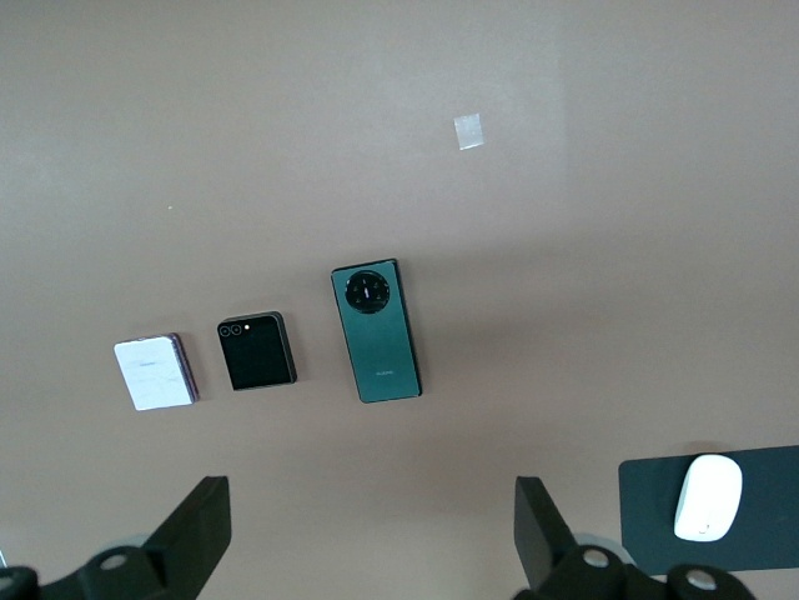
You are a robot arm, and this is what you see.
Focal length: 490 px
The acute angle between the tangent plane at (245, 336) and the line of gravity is 89°.
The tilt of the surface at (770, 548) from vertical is 89°.
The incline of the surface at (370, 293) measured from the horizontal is 2°.
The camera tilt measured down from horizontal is 74°.
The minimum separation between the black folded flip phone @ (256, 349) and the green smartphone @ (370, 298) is 2.5 in.
